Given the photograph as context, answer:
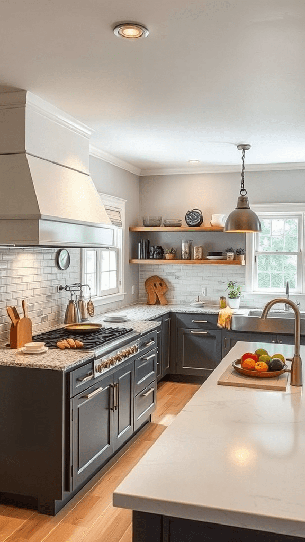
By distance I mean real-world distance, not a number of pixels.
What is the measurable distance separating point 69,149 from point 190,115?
98cm

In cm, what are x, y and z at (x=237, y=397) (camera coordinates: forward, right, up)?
(231, 39, -59)

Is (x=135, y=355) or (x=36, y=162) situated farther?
(x=135, y=355)

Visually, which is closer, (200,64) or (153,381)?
(200,64)

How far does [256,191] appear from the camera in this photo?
6.19 m

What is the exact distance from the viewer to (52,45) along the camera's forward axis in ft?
8.47

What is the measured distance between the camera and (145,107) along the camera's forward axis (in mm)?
3686

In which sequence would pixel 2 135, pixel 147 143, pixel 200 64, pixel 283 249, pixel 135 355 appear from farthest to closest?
pixel 283 249 → pixel 147 143 → pixel 135 355 → pixel 2 135 → pixel 200 64

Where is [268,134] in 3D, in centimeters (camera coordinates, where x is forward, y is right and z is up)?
(448, 104, 123)

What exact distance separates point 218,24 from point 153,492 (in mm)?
2017

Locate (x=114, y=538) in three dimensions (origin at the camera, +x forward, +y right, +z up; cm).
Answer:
(277, -21, -148)

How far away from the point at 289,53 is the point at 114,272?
3.66 m

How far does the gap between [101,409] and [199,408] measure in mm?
1485

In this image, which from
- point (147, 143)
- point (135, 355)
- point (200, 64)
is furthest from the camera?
point (147, 143)

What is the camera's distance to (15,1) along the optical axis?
212 cm

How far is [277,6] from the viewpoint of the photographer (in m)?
2.16

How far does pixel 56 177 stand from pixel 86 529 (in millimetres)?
2322

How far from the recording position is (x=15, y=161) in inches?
131

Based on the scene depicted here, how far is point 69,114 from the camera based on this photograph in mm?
3861

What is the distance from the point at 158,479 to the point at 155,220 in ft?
16.7

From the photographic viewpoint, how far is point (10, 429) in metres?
3.09

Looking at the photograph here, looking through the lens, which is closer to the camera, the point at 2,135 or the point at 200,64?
the point at 200,64

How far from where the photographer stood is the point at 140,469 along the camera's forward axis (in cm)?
154
